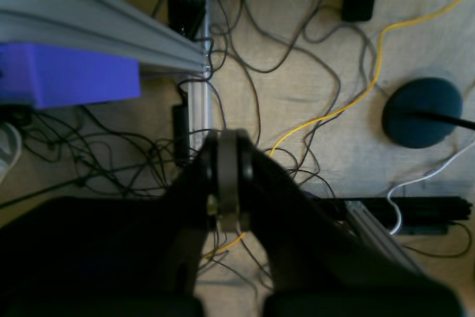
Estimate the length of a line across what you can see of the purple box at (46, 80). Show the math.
True size ~ 3.8 cm
Edges: (44, 108), (49, 45)
Size in the image = sqrt((49 - 44)**2 + (108 - 45)**2) = 63 px
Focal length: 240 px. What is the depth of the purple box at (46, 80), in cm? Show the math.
Distance from the camera = focal length * true size / size in the image = 240 * 3.8 / 63 = 14.5 cm
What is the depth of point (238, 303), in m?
0.999
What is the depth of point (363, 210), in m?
0.746
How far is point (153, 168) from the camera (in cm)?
82.0
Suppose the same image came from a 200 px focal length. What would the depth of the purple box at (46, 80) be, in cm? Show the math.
Distance from the camera = focal length * true size / size in the image = 200 * 3.8 / 63 = 12.1 cm
